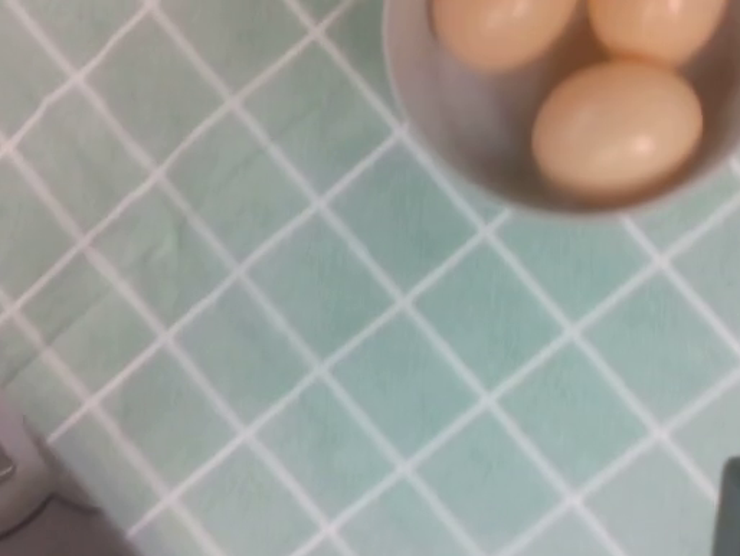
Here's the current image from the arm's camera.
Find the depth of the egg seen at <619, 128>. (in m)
roughly 0.260 m

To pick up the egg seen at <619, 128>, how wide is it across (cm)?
roughly 5.1 cm

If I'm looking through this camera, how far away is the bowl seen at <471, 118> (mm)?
roughly 299 mm

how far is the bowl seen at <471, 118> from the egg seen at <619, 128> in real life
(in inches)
roughly 2.4 in

